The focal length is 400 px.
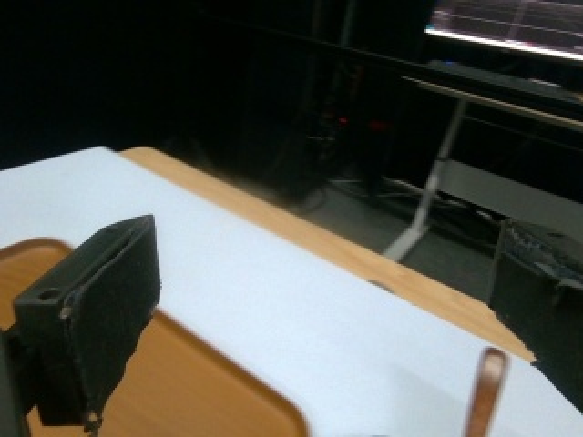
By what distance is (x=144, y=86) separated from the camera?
1330mm

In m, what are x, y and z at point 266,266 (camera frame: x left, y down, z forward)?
(0.031, 0.061, 0.496)

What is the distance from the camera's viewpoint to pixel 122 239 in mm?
79

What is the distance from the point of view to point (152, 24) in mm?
1270

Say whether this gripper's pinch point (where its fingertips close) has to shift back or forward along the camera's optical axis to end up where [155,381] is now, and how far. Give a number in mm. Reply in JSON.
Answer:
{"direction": "forward", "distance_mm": 217}

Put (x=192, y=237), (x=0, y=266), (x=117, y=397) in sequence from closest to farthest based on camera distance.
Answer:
(x=117, y=397)
(x=0, y=266)
(x=192, y=237)

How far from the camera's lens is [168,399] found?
31.7 centimetres

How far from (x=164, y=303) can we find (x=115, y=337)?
14.13 inches

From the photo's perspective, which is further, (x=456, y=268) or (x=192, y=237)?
(x=456, y=268)

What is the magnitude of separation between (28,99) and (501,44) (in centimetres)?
190.3

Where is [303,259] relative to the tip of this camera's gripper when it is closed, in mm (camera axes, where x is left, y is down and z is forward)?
(-9, 45, 410)

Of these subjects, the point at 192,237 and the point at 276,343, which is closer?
the point at 276,343

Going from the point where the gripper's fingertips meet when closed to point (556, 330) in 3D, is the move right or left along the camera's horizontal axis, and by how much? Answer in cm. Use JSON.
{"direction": "right", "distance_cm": 4.3}

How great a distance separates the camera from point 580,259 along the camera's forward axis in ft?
0.238

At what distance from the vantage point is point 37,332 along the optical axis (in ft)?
0.196

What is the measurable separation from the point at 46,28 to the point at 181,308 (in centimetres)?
96.0

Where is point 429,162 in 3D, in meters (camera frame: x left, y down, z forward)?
(-0.743, -0.301, 2.155)

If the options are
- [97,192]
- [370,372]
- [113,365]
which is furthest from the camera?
[97,192]

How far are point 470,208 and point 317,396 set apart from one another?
2.124 metres

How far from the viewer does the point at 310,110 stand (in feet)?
5.893

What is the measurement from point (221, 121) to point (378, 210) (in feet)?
3.083

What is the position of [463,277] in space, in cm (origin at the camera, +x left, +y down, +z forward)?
(-74.8, 25.8, 173.2)

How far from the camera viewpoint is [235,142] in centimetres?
185.7

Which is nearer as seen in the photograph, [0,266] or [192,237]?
[0,266]

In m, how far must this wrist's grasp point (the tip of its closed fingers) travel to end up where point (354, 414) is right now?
0.282

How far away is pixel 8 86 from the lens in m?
0.951

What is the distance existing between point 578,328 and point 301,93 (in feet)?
5.613
